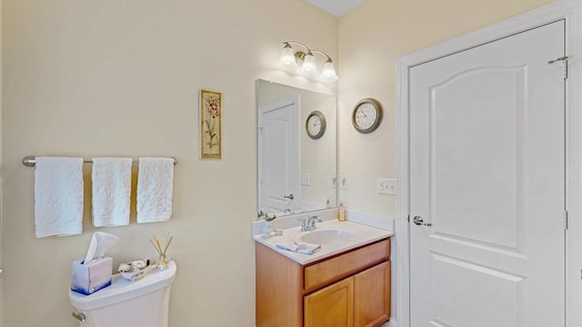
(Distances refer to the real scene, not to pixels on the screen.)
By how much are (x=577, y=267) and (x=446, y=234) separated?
582mm

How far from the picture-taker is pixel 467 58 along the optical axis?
162 centimetres

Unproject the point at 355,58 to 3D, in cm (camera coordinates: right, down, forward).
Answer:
(56, -92, 229)

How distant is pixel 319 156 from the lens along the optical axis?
233 cm

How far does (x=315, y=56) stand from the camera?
228 cm

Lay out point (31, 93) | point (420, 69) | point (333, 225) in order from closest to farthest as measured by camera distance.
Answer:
point (31, 93), point (420, 69), point (333, 225)

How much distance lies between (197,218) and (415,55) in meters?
1.87

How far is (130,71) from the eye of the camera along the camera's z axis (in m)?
1.42

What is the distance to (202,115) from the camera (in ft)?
5.43

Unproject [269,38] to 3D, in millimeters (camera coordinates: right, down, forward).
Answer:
(-169, -954, 1977)

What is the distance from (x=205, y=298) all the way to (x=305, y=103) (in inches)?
64.3

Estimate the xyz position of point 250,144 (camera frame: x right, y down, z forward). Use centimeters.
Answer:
(-30, -14, 188)

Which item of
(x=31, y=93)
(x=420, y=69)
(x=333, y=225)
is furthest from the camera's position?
(x=333, y=225)

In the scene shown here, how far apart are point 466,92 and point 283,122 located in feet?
4.06

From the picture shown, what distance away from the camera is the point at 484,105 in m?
1.55

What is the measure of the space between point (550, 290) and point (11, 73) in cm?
279

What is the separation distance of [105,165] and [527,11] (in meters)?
2.33

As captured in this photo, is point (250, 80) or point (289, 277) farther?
point (250, 80)

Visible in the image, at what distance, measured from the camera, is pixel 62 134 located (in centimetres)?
125

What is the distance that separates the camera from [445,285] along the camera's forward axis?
1731mm

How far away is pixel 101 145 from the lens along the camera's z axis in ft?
4.42

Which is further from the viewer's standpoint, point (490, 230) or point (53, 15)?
point (490, 230)

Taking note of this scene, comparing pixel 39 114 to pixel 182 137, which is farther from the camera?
pixel 182 137
